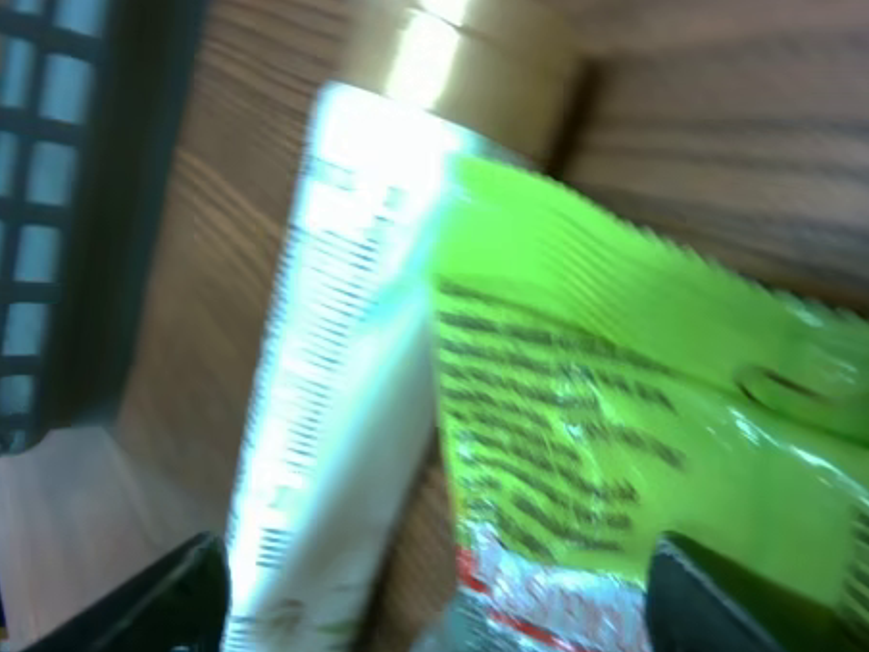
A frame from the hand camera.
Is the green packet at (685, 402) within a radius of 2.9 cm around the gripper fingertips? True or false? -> False
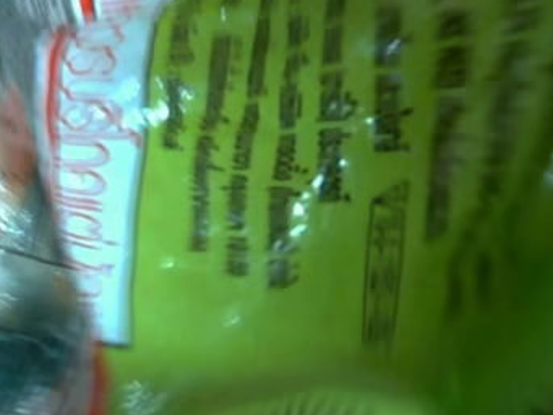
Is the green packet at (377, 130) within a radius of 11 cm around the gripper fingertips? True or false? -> True
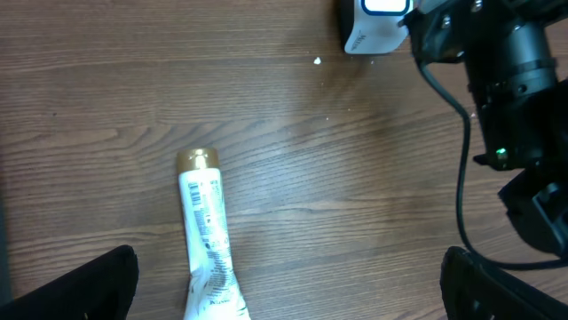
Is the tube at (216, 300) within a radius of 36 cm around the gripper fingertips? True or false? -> True
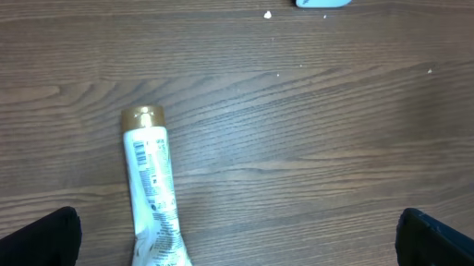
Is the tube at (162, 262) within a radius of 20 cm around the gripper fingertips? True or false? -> False
